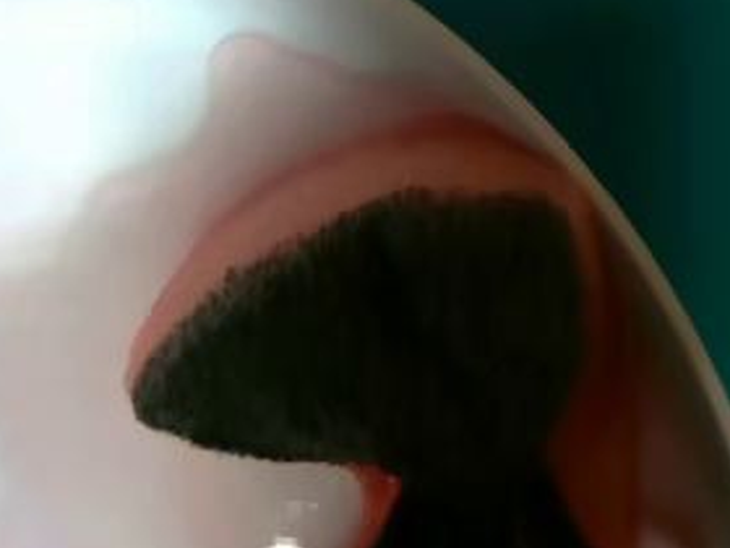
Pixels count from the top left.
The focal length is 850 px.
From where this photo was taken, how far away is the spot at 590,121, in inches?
3.7

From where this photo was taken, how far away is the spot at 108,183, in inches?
4.6

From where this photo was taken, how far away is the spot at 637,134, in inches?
3.7

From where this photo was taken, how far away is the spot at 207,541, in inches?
4.7

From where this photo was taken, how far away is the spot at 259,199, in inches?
4.3

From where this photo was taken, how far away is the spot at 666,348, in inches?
3.8

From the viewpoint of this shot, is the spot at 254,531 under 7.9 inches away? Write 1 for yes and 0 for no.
1

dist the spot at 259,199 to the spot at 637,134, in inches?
1.9

